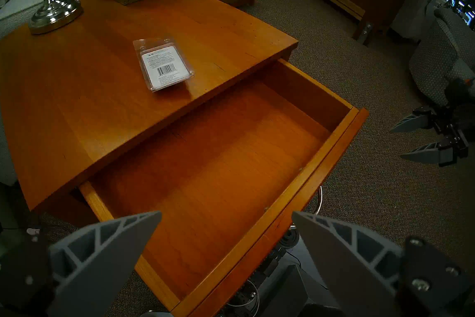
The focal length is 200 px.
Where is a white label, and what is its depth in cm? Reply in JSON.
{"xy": [167, 69], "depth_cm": 29.8}
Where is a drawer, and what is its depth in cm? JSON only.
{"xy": [227, 172], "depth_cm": 35.6}
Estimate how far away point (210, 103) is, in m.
0.435
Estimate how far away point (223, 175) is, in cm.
35.2
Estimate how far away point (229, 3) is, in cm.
170.4
